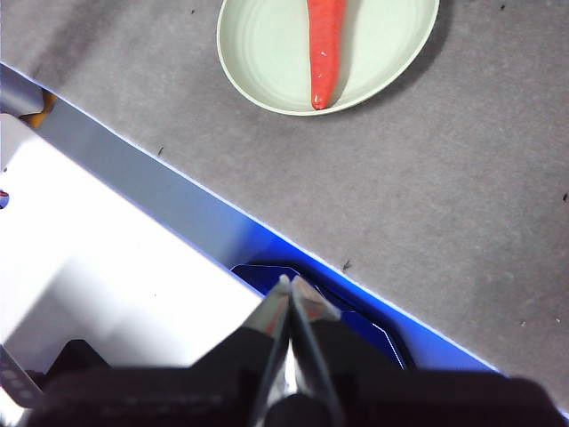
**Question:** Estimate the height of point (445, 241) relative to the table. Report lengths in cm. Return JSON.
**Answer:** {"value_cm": 0.0}

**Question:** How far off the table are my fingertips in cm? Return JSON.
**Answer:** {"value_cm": 19.1}

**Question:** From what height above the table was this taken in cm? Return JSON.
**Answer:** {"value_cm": 32.0}

